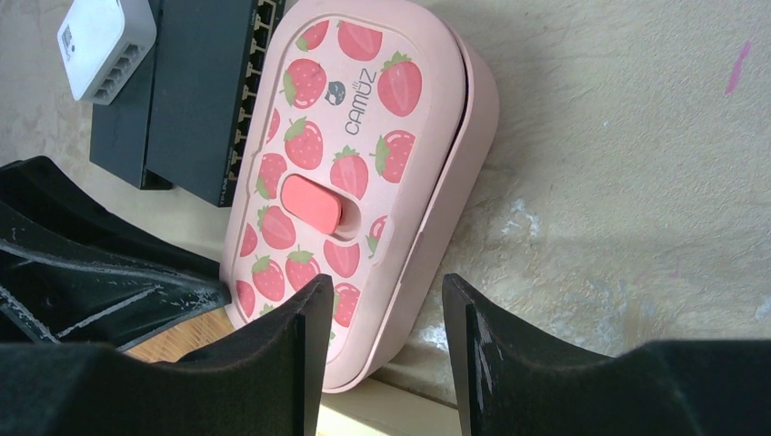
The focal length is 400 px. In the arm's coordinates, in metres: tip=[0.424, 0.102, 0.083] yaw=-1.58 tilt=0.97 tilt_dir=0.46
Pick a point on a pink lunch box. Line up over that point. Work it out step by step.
Pink lunch box: at (375, 118)
Going straight down, the gripper lands at: (459, 275)
Offset right in the picture: about -0.011 m
Offset up in the picture: about 0.069 m
Picture right, in the arm's axes = (cos(yaw), sin(yaw)) = (cos(-1.58), sin(-1.58)) = (-0.009, -1.000)
Picture up, in the arm's axes = (-sin(yaw), cos(yaw)) = (1.000, -0.009)
Move = offset right * picture right + offset up * picture up = -0.011 * (-0.009, -1.000) + 0.069 * (1.000, -0.009) = (0.069, 0.010) m
New position = tip + move = (0.424, 0.102) + (0.069, 0.010) = (0.493, 0.112) m
Distance to move = sqrt(0.069^2 + 0.010^2) = 0.070 m
Already lined up (within 0.02 m)? 0.070 >= 0.02, so no
